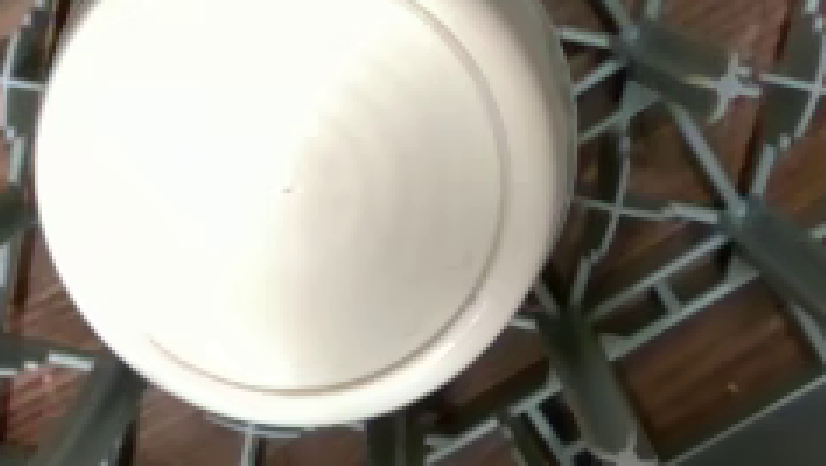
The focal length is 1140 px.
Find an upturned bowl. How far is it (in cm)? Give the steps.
Location: (302, 155)
Edge pixels: (36, 152), (575, 152)
Size in pixels = 575 - 36 = 539 px
True size ≈ 9.9 cm
Depth = focal length × true size / size in pixels = 1140 × 9.9 / 539 = 20.9 cm
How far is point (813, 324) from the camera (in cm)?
29.3
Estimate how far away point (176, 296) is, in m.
0.212
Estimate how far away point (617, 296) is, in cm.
29.4
